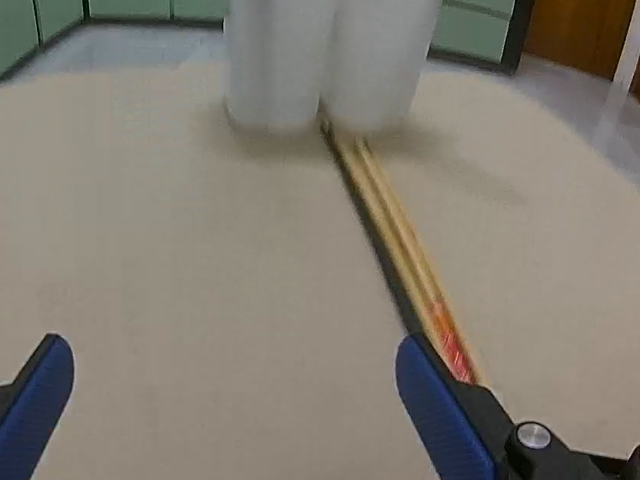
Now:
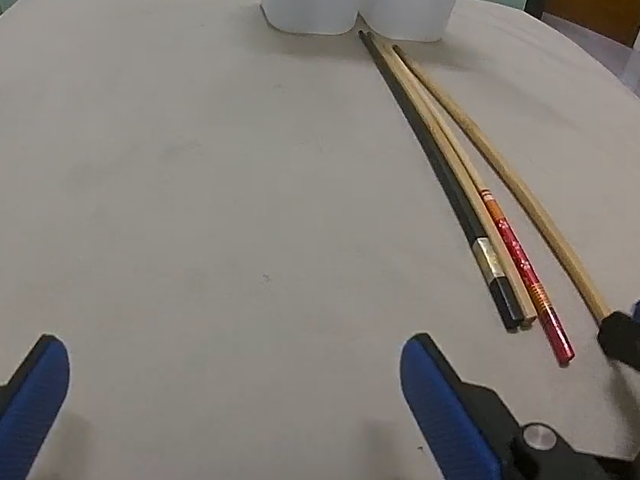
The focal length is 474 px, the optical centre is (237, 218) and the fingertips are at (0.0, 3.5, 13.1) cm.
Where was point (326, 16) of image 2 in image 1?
[286, 112]
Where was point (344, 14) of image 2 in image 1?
[304, 107]
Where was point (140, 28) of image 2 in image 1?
[111, 128]
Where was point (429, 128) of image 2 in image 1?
[383, 236]
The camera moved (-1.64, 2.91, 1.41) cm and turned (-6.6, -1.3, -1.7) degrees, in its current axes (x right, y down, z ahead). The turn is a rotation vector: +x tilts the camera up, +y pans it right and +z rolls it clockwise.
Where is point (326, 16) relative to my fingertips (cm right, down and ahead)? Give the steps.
Match in image 1: (286, 112)
Lens distortion: too large to triangulate
Estimated depth ≈ 29.6 cm
Right of the camera ≈ 6.0 cm
Down from the camera ≈ -13.7 cm
From the fingertips = (right, down, depth) - fingertips = (6.0, -13.7, 29.6) - (0.0, 3.5, 13.1) = (6.0, -17.2, 16.5) cm
Would closing now pinch that exact spot? no
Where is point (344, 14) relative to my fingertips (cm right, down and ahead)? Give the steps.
Match in image 1: (304, 107)
Lens distortion: too large to triangulate
Estimated depth ≈ 29.8 cm
Right of the camera ≈ 7.3 cm
Down from the camera ≈ -14.1 cm
From the fingertips = (right, down, depth) - fingertips = (7.3, -14.1, 29.8) - (0.0, 3.5, 13.1) = (7.3, -17.6, 16.7) cm
Would closing now pinch that exact spot? no
